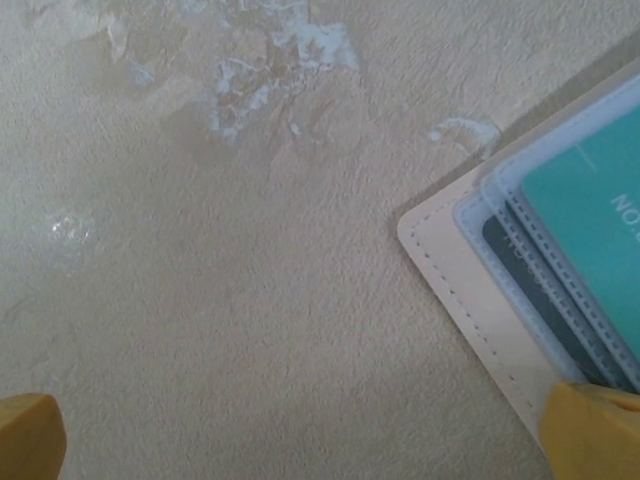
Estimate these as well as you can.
I need to center on the holder @ (462, 285). Shift left or right?
a. right
b. left
a
What is the projected distance from the fingertips to the holder @ (462, 285) along the approach direction?
a. 2 centimeters
b. 4 centimeters
a
